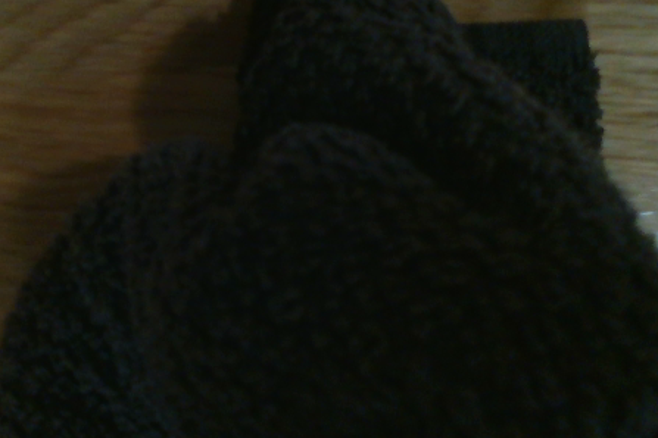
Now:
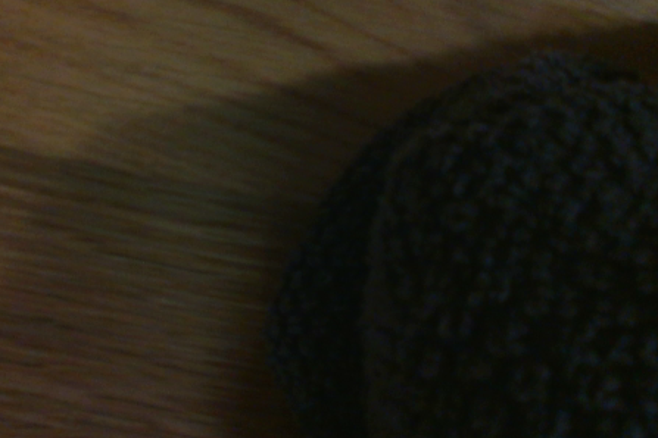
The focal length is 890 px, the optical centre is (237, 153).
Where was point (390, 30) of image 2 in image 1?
out of view
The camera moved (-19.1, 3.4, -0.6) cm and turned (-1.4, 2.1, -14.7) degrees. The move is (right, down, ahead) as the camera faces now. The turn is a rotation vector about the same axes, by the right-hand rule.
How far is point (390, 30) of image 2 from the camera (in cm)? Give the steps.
Same point in image 1: out of view, so can't triangulate
Estimated depth: about 17.7 cm
